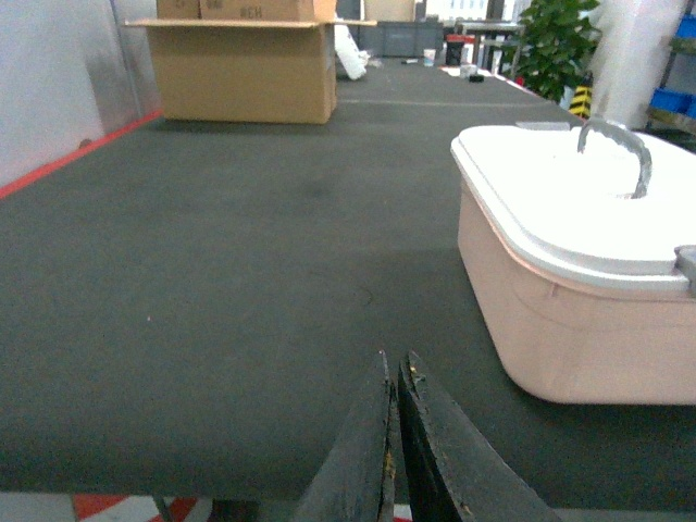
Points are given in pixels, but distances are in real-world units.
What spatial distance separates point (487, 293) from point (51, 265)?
20.63 inches

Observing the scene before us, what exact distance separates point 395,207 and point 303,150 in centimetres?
36.8

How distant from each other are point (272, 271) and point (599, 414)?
37.4cm

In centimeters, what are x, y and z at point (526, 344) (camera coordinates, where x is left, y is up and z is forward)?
(-12.9, -5.6, 33.6)

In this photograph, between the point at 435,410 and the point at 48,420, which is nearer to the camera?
the point at 435,410

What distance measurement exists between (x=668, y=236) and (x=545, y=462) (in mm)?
182

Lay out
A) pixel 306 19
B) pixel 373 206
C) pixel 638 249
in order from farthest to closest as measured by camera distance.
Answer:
pixel 306 19 > pixel 373 206 > pixel 638 249

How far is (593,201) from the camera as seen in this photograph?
1.083 ft

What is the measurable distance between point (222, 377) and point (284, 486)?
11.5 cm

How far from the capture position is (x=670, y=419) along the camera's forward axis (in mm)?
356

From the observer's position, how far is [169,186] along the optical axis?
0.79 meters

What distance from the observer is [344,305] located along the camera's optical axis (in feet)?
1.58

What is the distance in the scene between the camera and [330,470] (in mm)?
66

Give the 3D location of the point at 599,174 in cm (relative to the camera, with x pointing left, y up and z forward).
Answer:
(-21.4, 8.6, 38.8)

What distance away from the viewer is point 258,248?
592 mm

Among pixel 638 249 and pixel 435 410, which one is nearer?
pixel 435 410

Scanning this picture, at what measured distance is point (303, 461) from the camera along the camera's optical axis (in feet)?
1.09

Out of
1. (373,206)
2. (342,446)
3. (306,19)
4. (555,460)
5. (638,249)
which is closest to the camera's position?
(342,446)

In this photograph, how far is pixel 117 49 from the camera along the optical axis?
3.804 feet

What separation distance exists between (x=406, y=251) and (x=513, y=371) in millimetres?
259

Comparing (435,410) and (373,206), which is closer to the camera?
(435,410)

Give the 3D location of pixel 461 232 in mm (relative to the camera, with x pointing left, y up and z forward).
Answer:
(-126, 48, 536)

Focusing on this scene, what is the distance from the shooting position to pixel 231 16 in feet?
3.63
